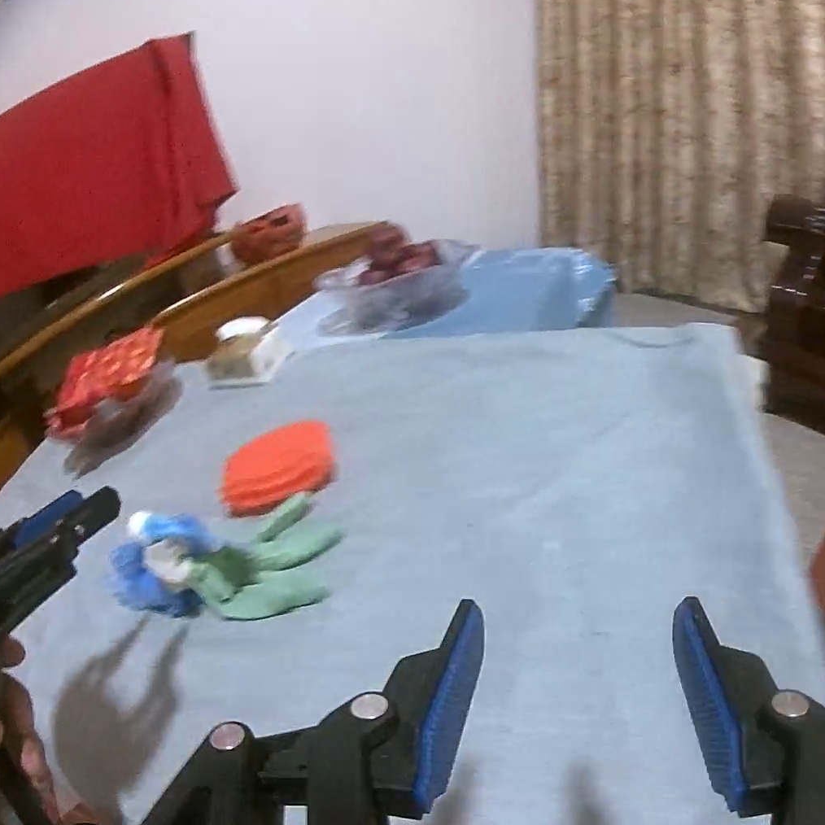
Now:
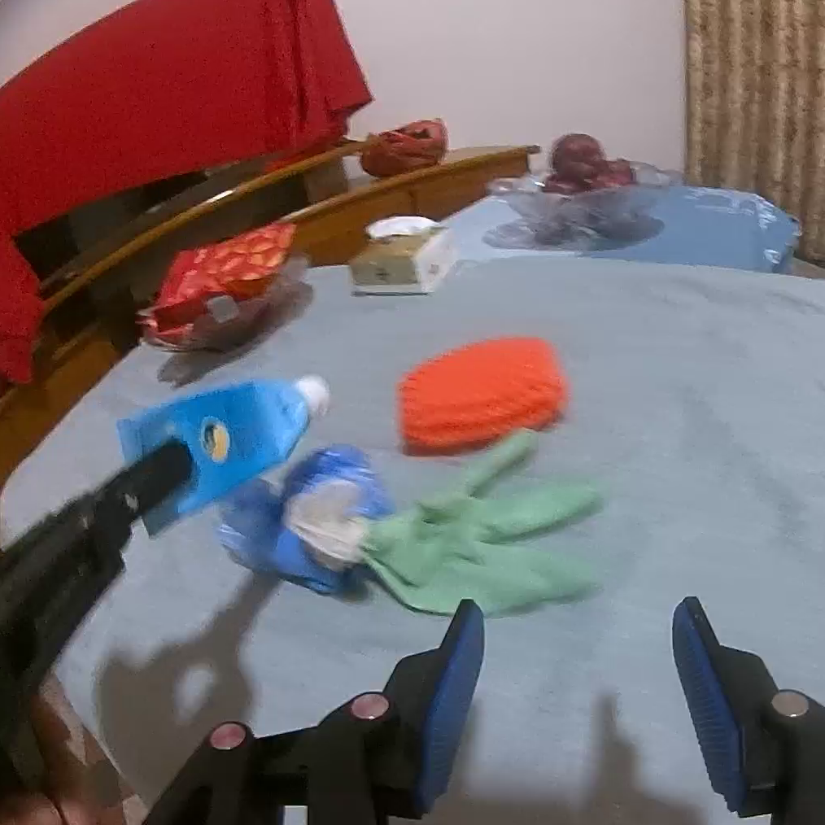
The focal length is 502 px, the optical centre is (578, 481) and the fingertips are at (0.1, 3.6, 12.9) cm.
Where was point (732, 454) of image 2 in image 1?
[445, 490]
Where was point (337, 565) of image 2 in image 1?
[177, 592]
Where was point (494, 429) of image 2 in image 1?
[282, 492]
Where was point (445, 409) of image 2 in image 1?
[250, 481]
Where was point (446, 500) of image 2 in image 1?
[242, 544]
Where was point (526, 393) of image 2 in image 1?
[303, 463]
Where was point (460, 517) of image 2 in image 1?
[251, 554]
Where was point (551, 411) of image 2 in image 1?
[321, 475]
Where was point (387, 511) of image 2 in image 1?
[206, 553]
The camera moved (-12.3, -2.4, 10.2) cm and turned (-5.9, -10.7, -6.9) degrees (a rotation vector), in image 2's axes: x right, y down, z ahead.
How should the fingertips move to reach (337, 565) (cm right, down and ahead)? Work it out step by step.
Match in image 1: (177, 592)
Lens distortion: too large to triangulate
Estimated depth ~ 22.3 cm
Right of the camera ~ -11.8 cm
Down from the camera ~ 4.1 cm
Offset = (right, down, depth) - fingertips = (-11.8, 4.1, 22.3) - (0.1, 3.6, 12.9) = (-11.9, 0.5, 9.4) cm
Would closing now pinch that exact spot? no
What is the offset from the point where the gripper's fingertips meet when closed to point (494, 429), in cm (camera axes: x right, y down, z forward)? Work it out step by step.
Match in image 1: (282, 492)
Lens distortion: too large to triangulate
Estimated depth ~ 31.2 cm
Right of the camera = (x - centre x) * depth / focal length = (494 - 578) * 31.2 / 502 = -5.2 cm
Down from the camera = (y - centre y) * depth / focal length = (429 - 481) * 31.2 / 502 = -3.2 cm
Offset = (right, down, depth) - fingertips = (-5.2, -3.2, 31.2) - (0.1, 3.6, 12.9) = (-5.3, -6.8, 18.3) cm
Would closing now pinch that exact spot? no
